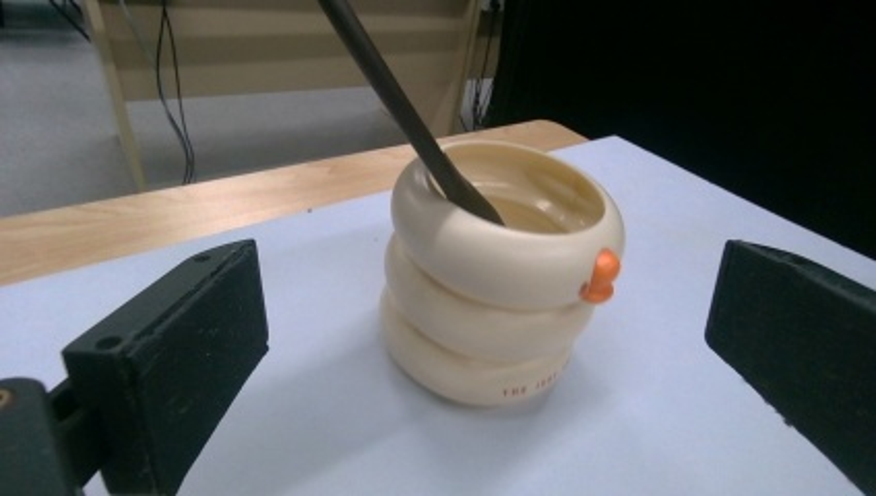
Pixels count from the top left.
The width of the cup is ten centimetres.
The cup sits seventeen centimetres from the camera.
